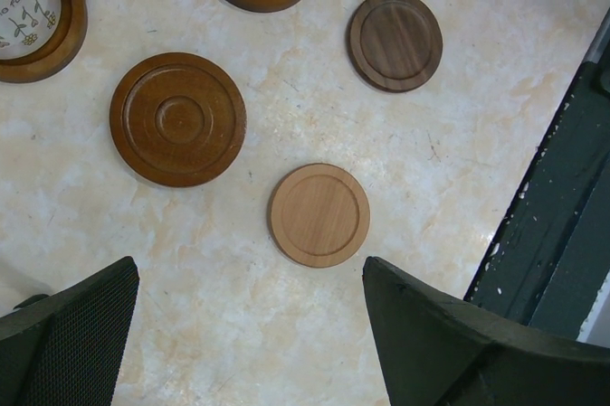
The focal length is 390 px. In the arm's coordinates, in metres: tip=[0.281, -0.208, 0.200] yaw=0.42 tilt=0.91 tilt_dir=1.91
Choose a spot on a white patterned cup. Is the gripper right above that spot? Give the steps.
White patterned cup: pixel (2, 27)
Going straight down, the gripper lands at: (228, 248)
Offset right in the picture ≈ -0.152 m
Offset up in the picture ≈ 0.148 m
Picture right, in the arm's axes = (cos(yaw), sin(yaw)) = (cos(0.42), sin(0.42)) = (0.913, 0.408)
Picture up, in the arm's axes = (-sin(yaw), cos(yaw)) = (-0.408, 0.913)
Move = offset right × picture right + offset up × picture up = -0.152 × (0.913, 0.408) + 0.148 × (-0.408, 0.913) = (-0.199, 0.073) m
Goal = tip + move = (0.281, -0.208) + (-0.199, 0.073) = (0.082, -0.135) m
Distance to move = √((-0.199)² + 0.073²) = 0.212 m
Lined up (within 0.02 m)? 0.212 ≥ 0.02, so no
